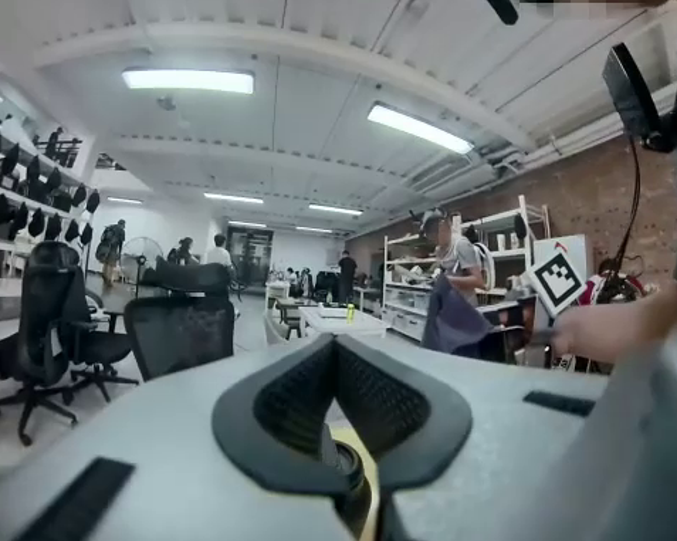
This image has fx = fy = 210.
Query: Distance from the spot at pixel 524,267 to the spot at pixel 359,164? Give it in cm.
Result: 285.9
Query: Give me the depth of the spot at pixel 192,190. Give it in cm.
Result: 396.9
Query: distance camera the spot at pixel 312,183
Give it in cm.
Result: 403.3
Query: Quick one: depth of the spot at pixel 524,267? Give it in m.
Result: 2.310
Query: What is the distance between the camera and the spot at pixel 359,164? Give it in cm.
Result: 320.7
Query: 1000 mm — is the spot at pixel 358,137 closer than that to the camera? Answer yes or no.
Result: No
